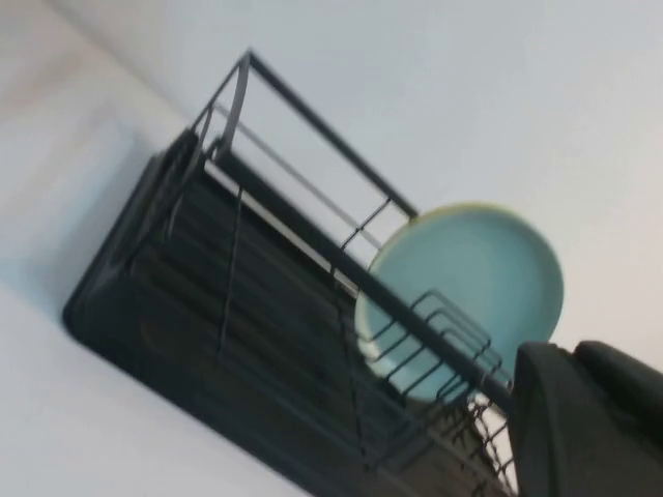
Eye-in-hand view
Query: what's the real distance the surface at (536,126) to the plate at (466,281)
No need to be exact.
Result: About 26 cm, straight-line.
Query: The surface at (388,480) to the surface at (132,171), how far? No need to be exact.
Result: They're about 35 cm apart.
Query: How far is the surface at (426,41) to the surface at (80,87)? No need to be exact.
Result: It comes to 36 cm.
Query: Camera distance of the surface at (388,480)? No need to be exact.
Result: About 43 cm.
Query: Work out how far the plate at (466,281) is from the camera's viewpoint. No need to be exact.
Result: 58 cm.
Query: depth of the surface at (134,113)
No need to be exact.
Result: Depth: 67 cm.
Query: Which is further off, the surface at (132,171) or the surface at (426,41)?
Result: The surface at (426,41) is more distant.
